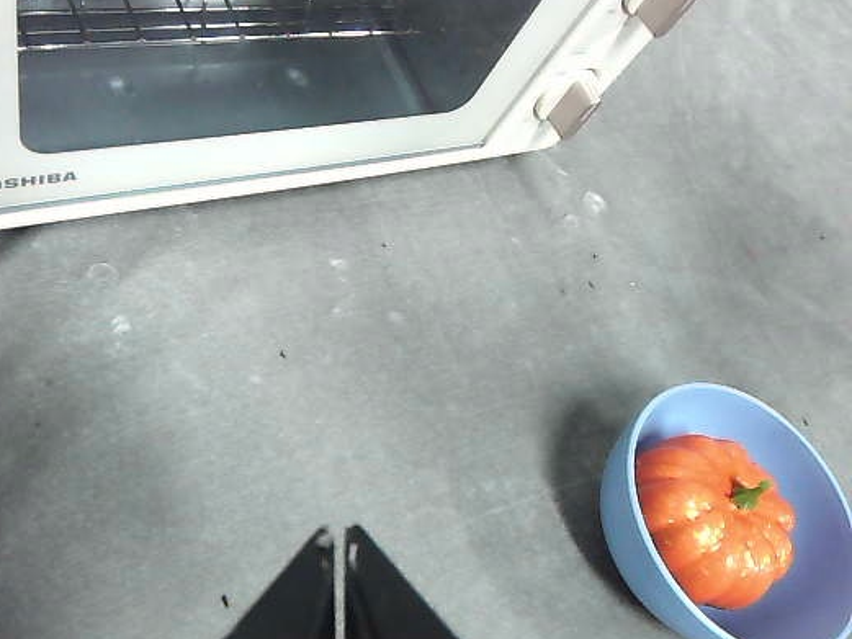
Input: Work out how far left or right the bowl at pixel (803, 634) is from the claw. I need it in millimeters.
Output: right by 213 millimeters
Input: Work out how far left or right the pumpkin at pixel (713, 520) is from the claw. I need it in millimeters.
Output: right by 171 millimeters
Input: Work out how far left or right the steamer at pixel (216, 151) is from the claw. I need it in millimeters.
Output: left by 59 millimeters
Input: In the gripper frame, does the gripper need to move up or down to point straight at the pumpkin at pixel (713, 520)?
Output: down
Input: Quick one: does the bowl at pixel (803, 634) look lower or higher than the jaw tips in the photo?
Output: lower
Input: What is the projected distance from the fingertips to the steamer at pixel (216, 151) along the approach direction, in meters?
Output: about 0.251 meters
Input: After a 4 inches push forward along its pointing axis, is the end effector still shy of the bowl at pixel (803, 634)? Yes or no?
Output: yes
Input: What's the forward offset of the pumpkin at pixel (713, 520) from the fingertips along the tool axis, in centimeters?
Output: about 19.4 centimeters
